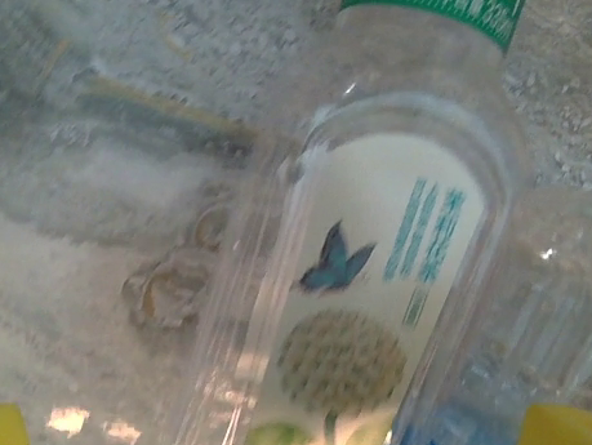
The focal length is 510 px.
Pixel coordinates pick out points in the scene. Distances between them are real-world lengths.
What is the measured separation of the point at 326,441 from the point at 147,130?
0.097m

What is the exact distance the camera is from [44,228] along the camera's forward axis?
144mm

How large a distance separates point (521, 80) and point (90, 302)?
5.73 inches

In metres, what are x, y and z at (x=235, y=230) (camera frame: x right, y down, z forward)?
(-0.018, 0.002, 0.151)

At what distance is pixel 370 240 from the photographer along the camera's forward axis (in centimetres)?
9.5

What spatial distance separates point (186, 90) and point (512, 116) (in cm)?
9.8

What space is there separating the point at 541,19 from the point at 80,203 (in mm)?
146

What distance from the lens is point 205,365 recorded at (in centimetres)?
15.5

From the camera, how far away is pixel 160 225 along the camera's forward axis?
14.8 cm

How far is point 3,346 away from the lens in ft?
0.480

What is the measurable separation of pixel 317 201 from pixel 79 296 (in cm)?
9.1

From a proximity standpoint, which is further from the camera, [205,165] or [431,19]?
[205,165]

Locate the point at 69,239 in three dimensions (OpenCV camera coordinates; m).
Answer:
(-0.067, 0.005, 0.146)

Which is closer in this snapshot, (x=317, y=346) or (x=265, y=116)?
(x=317, y=346)

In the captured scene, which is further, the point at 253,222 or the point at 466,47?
the point at 253,222

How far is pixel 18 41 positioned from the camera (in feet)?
0.453

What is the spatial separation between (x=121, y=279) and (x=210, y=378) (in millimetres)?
41

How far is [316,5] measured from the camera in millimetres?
147

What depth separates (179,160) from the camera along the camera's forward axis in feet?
0.483

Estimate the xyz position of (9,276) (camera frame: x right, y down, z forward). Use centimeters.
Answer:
(-8.5, 1.6, 14.4)

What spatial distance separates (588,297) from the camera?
0.550 feet
